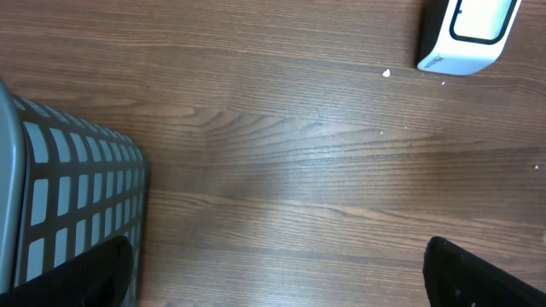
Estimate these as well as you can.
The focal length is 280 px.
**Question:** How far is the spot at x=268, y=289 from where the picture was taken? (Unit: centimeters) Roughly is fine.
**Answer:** Around 41 centimeters

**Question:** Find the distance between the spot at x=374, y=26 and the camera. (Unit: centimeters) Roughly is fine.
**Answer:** Around 41 centimeters

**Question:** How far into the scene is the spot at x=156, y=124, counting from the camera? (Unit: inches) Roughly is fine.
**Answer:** Around 16 inches

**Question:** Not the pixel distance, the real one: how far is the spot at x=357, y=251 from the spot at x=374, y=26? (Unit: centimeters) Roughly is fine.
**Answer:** Around 34 centimeters

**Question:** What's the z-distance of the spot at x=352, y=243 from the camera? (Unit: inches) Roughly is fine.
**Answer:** Around 16 inches

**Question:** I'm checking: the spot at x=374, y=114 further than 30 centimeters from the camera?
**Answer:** Yep

